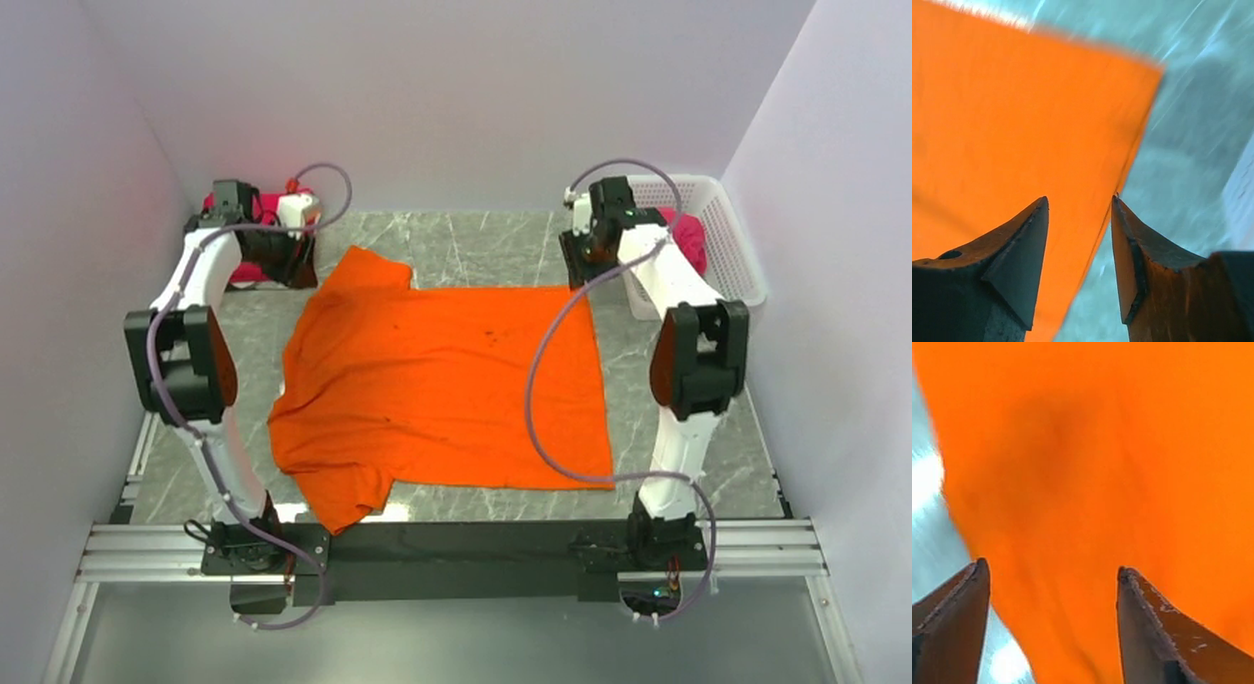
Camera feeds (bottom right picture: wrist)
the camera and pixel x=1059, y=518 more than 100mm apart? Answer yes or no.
Yes
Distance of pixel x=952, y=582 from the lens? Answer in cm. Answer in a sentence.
From where the picture was taken, pixel x=952, y=582 is about 12.5cm away.
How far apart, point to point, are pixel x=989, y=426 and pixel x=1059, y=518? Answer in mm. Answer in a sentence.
Pixel x=1059, y=518 lies at a distance from pixel x=989, y=426 of about 56mm.
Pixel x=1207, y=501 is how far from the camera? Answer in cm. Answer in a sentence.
From where the picture was taken, pixel x=1207, y=501 is about 26.1cm away.
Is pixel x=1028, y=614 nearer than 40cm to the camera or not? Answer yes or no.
Yes
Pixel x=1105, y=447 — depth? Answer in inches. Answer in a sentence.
Pixel x=1105, y=447 sits 9.9in from the camera.
